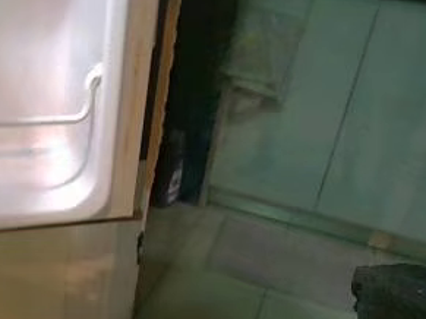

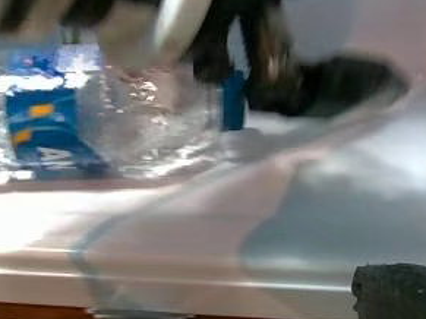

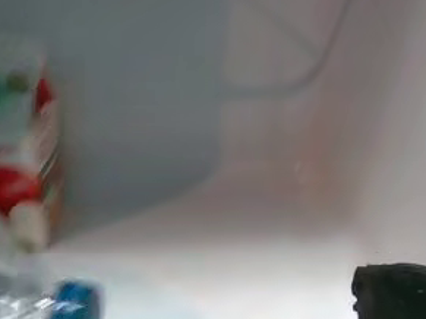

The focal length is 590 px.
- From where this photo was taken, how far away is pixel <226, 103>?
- Around 14.6 inches
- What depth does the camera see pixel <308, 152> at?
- Around 14.6 inches
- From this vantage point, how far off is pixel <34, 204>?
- Around 12.4 inches
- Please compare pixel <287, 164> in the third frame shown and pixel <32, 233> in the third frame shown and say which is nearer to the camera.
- Pixel <32, 233> in the third frame shown
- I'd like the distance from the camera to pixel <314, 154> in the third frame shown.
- Around 14.6 inches
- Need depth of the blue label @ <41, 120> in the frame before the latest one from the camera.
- Around 12.4 inches
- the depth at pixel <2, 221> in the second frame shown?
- Around 10.9 inches
